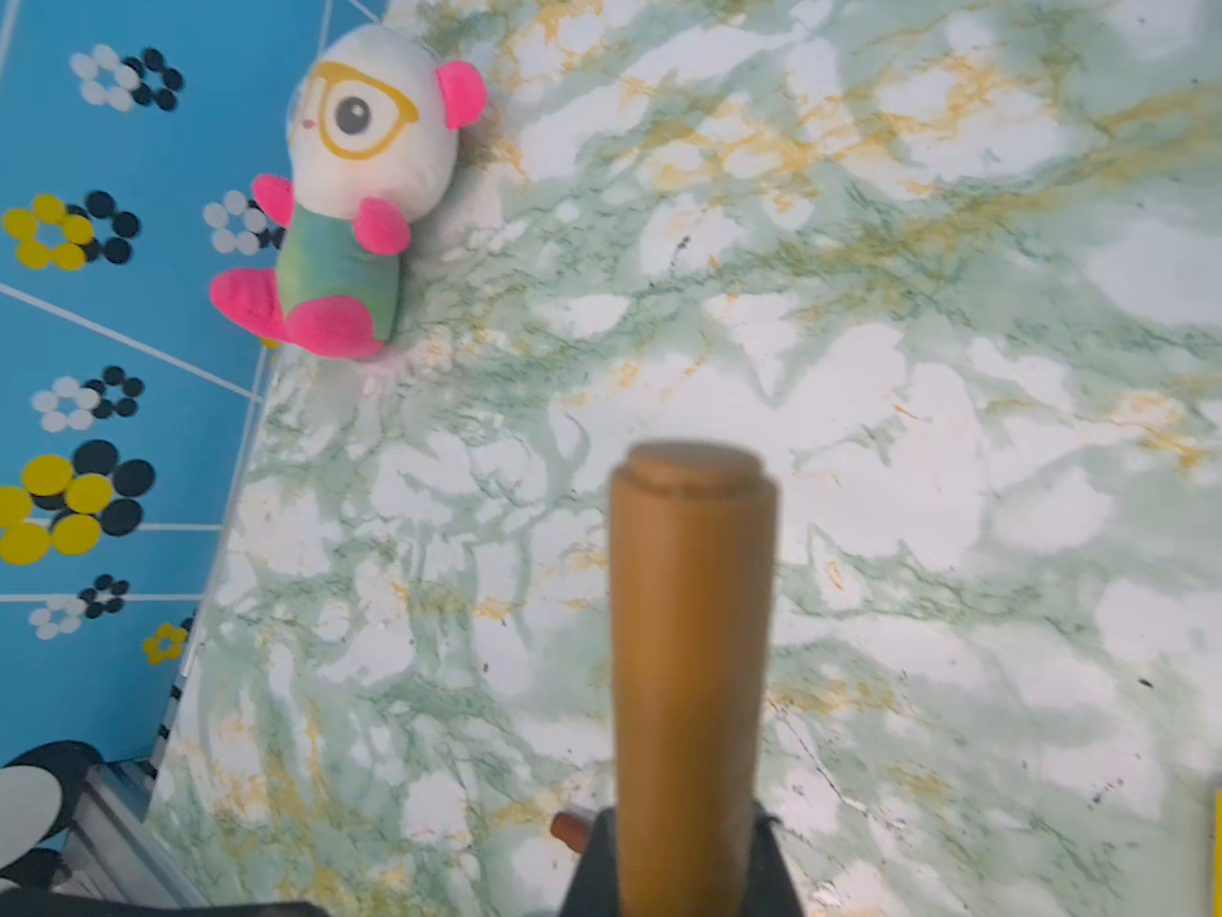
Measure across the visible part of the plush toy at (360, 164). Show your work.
Real span ≈ 18.3 cm
Endpoints: (287, 341), (412, 41)
Span in pixels = √((412 − 287)² + (341 − 41)²) = 325 px
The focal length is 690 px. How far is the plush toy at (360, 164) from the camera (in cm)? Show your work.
Depth = focal length × real span ÷ span in pixels = 690 × 18.3 ÷ 325 = 38.9 cm
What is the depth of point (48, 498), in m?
0.48
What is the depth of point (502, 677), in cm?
37.3
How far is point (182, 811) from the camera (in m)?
0.48
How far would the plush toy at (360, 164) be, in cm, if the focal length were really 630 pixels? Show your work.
Depth = focal length × real span ÷ span in pixels = 630 × 18.3 ÷ 325 = 35.5 cm
